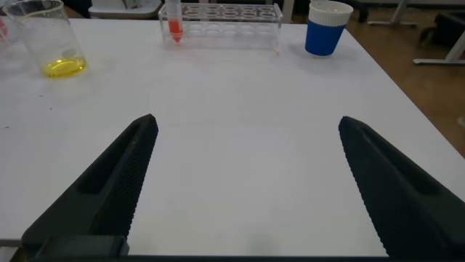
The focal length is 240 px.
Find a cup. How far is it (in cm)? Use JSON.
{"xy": [330, 13], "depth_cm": 41.2}
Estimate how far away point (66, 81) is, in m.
0.40
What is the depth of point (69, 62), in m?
0.41
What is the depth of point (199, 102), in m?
0.37
